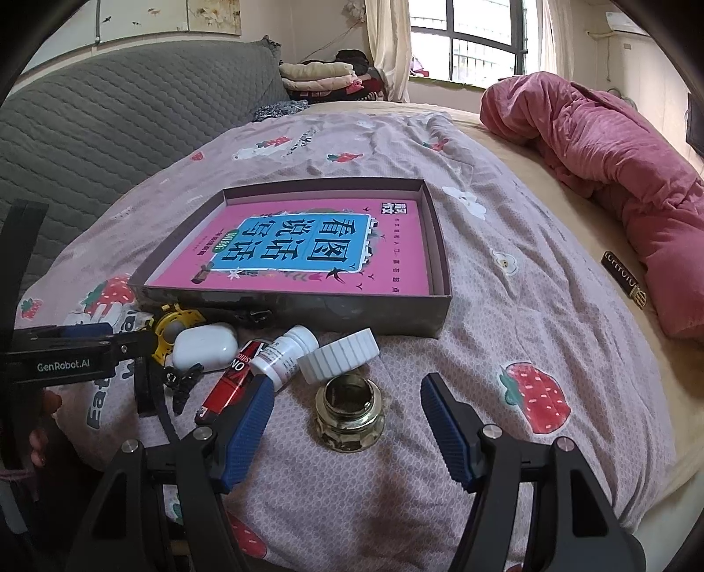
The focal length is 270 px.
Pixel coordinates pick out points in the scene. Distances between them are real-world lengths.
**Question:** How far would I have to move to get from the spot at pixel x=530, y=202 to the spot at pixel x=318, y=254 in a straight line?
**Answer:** Roughly 15.0 inches in a straight line.

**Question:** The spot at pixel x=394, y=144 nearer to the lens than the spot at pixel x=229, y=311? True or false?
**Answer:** false

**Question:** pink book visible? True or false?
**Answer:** true

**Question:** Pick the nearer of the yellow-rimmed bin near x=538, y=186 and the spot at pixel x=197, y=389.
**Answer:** No yellow-rimmed bin in view, so I can't say.

